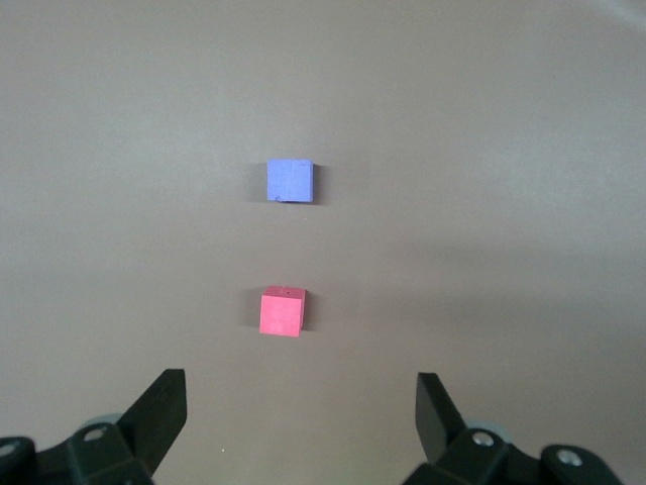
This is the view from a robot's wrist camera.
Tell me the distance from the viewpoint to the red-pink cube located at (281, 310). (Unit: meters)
About 0.585 meters.
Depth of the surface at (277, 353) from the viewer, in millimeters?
About 655 millimeters.
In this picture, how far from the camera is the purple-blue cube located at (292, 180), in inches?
About 22.0 inches.
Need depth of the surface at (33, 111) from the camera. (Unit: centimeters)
About 61.4 centimeters.
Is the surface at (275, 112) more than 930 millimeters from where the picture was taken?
Nope.
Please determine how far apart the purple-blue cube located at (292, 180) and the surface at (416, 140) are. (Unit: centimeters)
About 20.3 centimeters.
